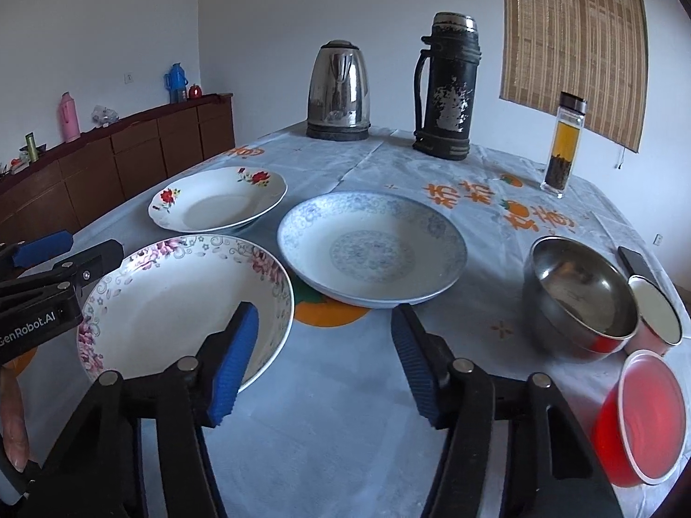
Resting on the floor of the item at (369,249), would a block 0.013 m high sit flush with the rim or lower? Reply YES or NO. YES
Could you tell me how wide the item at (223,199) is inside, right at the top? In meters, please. 0.156
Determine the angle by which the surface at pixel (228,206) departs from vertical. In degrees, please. 89
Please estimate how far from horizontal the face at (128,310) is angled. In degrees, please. 19
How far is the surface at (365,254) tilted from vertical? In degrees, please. 88
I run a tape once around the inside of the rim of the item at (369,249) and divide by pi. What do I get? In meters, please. 0.166
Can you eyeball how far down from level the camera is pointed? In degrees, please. 38
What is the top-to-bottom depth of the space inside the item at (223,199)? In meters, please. 0.024
